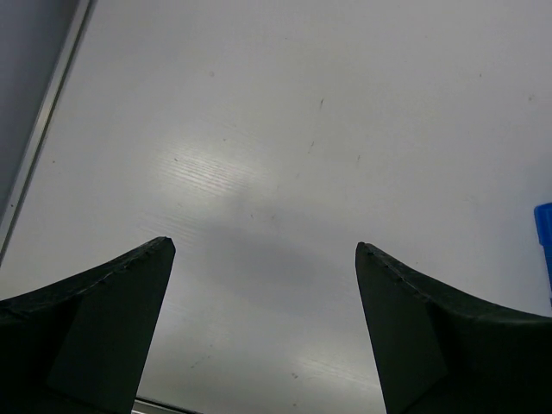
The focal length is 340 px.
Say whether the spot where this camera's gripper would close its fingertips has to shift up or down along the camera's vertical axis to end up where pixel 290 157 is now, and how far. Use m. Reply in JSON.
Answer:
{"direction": "up", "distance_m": 0.084}

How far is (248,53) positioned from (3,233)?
0.370 m

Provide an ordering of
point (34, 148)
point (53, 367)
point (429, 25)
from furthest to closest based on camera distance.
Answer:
1. point (429, 25)
2. point (34, 148)
3. point (53, 367)

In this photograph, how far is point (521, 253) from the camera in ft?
1.549

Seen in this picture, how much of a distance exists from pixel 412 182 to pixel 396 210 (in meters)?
0.043

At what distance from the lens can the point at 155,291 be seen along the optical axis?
0.132 m

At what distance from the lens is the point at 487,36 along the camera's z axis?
1.492 ft

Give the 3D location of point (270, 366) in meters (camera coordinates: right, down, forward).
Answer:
(-0.007, 0.204, 0.441)

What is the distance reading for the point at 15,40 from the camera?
0.368 m

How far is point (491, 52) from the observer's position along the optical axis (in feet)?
1.497

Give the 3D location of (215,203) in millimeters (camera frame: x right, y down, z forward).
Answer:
(-76, -8, 425)

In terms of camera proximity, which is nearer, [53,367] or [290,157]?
[53,367]

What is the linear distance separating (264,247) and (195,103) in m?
0.199

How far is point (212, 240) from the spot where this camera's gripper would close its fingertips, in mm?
288

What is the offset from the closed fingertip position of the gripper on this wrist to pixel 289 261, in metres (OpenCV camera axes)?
(0.023, 0.050, 0.288)

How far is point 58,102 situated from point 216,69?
19.4 centimetres

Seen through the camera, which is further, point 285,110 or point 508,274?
point 508,274

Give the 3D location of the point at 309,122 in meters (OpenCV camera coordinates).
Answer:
(0.042, -0.112, 0.434)

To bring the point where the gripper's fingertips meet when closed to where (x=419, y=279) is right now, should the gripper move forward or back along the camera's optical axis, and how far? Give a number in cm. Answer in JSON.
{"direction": "back", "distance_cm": 5.0}

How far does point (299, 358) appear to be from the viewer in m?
0.445

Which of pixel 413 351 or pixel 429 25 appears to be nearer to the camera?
pixel 413 351

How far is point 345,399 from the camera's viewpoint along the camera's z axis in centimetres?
45.4

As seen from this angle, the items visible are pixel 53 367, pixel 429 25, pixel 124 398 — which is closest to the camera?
pixel 53 367

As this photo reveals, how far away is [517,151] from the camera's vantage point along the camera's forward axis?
46.6cm

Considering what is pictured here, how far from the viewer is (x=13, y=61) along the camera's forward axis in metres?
0.373

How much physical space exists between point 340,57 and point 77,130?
1.113 ft

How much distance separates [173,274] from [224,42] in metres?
0.296
